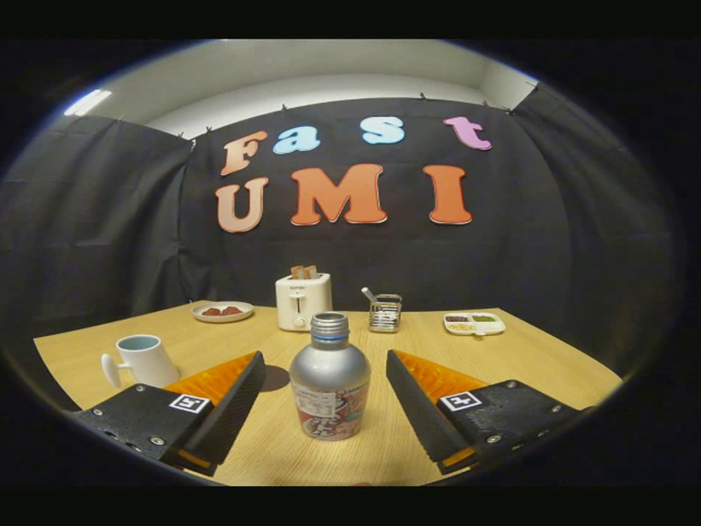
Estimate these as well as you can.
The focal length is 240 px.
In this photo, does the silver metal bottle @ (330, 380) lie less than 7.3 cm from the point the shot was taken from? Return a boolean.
False
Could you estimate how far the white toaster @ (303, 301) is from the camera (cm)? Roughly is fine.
Approximately 58 cm
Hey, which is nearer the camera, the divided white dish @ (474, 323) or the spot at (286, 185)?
The divided white dish @ (474, 323)
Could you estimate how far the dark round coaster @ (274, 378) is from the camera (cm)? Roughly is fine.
Approximately 33 cm
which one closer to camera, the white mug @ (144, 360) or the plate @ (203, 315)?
The white mug
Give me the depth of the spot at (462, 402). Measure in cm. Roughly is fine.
Approximately 7 cm
